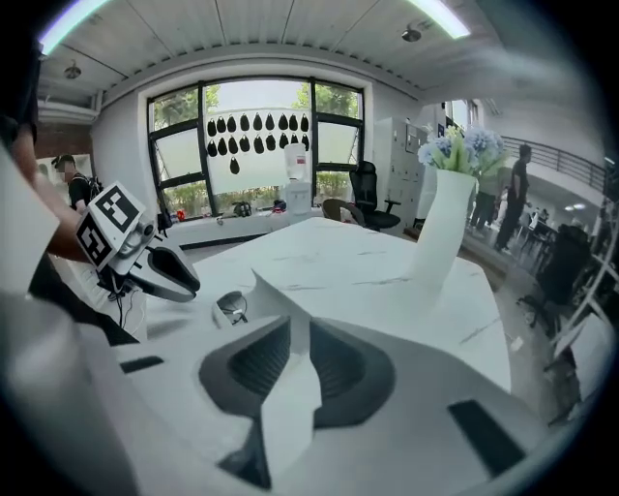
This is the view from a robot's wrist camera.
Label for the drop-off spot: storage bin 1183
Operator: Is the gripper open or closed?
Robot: Nearly closed
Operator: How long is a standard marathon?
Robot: About 42.2 km
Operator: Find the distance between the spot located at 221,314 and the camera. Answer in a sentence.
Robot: It's roughly 204 mm from the lens.
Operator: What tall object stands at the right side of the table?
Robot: A white vase with flowers
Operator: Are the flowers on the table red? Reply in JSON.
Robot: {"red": false, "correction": "The flowers are mostly pale blue."}
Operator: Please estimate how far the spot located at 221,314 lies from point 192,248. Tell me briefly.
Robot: Somewhere around 2428 mm.
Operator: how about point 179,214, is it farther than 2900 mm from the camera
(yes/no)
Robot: no
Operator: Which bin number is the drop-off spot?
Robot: Bin 1183
